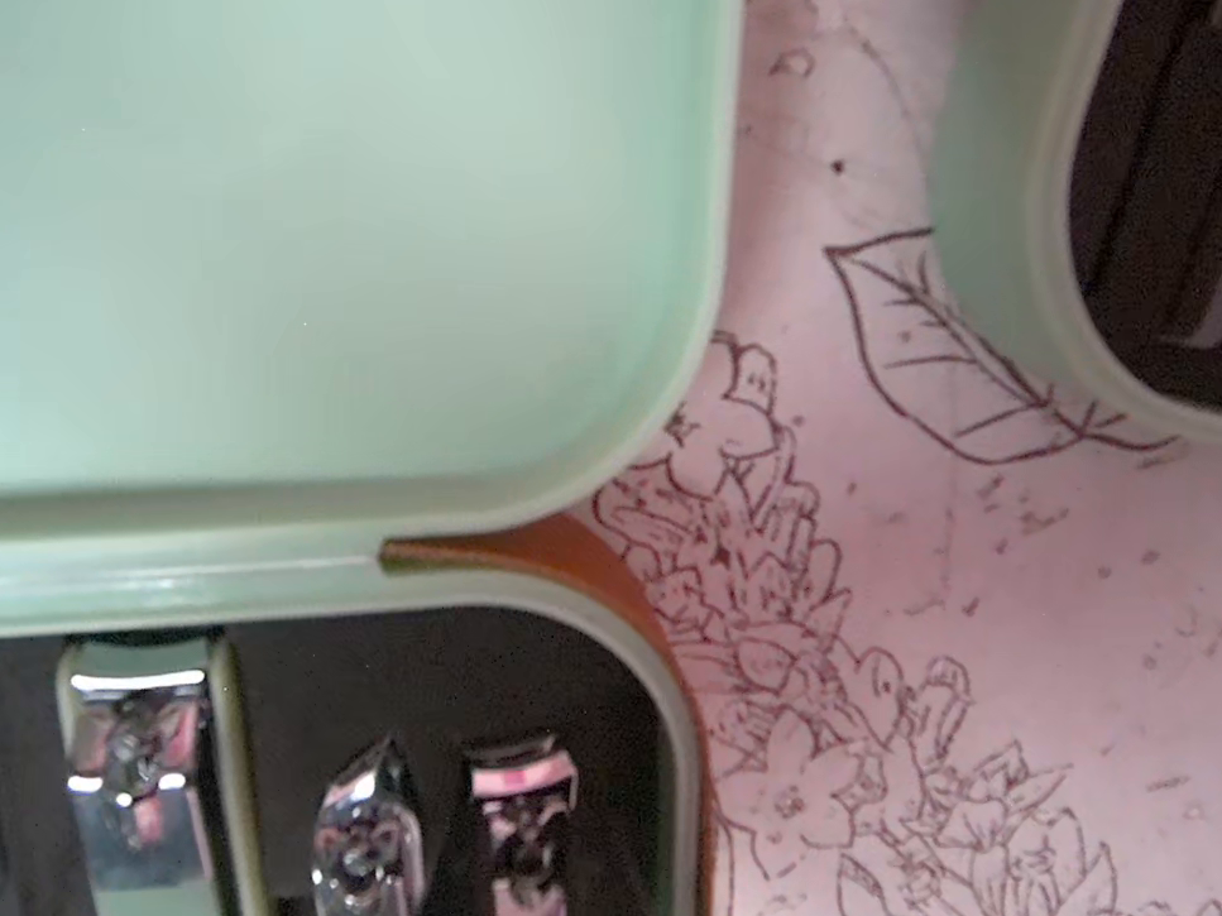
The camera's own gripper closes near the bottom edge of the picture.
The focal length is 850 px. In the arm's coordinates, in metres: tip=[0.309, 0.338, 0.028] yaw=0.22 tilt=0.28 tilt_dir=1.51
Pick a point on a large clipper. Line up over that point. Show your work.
Large clipper: at (152, 881)
Going straight down, the gripper lands at: (529, 830)
Offset right in the image ≈ -0.043 m
Offset up in the image ≈ -0.004 m
Image right, in the arm's axes = (cos(yaw), sin(yaw)) = (cos(0.22), sin(0.22)) = (0.976, 0.218)
Image up, in the arm's axes = (-sin(yaw), cos(yaw)) = (-0.218, 0.976)
Move = offset right × image right + offset up × image up = -0.043 × (0.976, 0.218) + (-0.004) × (-0.218, 0.976) = (-0.041, -0.013) m
Target = tip + move = (0.309, 0.338) + (-0.041, -0.013) = (0.268, 0.325) m
Distance to move = √((-0.041)² + (-0.013)²) = 0.043 m
Lined up before moving (within 0.02 m)? 0.043 ≥ 0.02, so no
